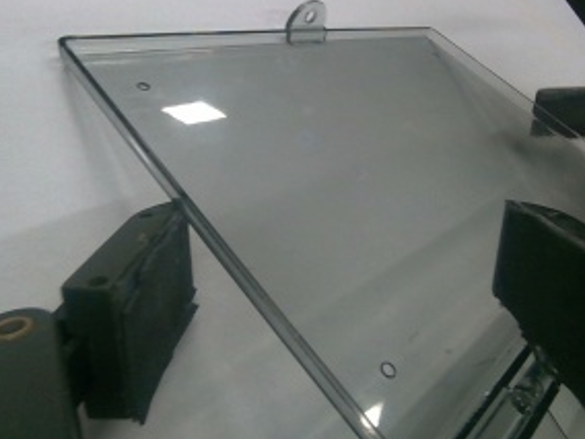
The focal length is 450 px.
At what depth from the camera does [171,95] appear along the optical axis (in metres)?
0.130

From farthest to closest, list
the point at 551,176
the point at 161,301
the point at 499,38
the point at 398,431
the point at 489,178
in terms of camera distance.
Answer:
1. the point at 499,38
2. the point at 551,176
3. the point at 489,178
4. the point at 398,431
5. the point at 161,301

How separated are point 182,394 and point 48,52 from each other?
0.092m

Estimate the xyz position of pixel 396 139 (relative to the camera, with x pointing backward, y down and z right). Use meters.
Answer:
(-0.179, -0.032, 0.042)

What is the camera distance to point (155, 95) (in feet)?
0.417

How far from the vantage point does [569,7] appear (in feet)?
1.409

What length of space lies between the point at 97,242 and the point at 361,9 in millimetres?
170

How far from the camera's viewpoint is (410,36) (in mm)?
225

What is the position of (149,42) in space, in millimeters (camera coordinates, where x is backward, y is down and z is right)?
(-135, -53, -43)

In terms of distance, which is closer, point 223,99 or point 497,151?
point 223,99

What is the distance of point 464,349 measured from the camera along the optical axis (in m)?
0.138

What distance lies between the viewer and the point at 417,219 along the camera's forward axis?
16.3 cm

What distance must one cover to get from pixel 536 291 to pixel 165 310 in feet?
0.225

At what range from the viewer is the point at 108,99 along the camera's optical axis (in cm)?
11.6

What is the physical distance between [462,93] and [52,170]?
0.195m

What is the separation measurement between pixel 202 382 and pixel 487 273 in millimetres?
117

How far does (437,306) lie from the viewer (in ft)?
0.482

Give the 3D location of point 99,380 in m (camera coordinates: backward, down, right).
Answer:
(-0.062, 0.022, -0.027)

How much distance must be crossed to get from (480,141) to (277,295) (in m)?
0.147

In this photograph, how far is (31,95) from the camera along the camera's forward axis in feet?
0.355

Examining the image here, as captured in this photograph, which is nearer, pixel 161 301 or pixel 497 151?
pixel 161 301

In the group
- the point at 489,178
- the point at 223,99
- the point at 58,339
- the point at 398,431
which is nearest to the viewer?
the point at 58,339

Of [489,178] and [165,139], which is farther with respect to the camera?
[489,178]
